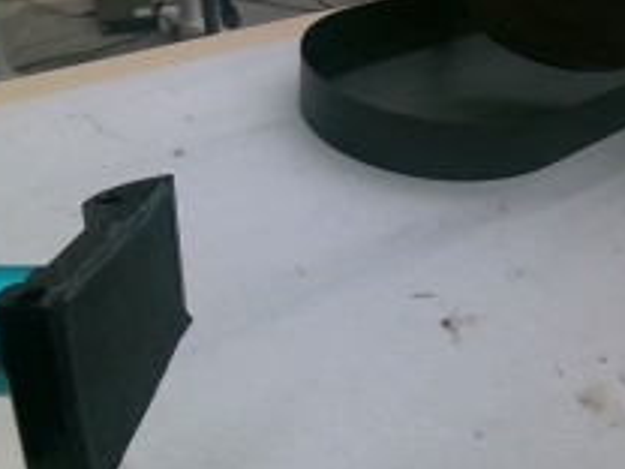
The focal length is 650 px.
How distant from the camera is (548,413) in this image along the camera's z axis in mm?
195

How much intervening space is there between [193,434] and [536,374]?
10.7 cm

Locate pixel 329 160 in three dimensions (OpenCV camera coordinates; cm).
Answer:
(0.8, -3.5, 30.5)

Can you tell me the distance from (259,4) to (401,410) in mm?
2304

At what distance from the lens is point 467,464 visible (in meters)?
0.182

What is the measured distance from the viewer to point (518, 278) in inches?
9.52

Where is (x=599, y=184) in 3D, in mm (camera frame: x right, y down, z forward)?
(132, -23, 292)

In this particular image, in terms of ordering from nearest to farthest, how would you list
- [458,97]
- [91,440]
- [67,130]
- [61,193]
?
[91,440], [61,193], [67,130], [458,97]

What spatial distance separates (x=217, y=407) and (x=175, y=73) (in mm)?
238

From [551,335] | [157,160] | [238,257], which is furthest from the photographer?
[157,160]

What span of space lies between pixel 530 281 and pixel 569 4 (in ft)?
0.473

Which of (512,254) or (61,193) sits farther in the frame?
(61,193)

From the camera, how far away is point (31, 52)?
194.0 cm

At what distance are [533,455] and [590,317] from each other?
0.212 feet

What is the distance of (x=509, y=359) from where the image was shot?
0.212 m

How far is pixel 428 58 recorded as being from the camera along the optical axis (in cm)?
39.9

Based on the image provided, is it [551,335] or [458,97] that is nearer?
[551,335]

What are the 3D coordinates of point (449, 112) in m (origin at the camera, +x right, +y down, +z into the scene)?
(0.074, -0.065, 0.344)

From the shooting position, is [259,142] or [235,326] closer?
[235,326]

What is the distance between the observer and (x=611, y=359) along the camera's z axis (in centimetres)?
21.1

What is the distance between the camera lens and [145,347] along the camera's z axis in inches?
3.59

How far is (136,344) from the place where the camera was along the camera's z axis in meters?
0.088

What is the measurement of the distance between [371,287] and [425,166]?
0.077 m
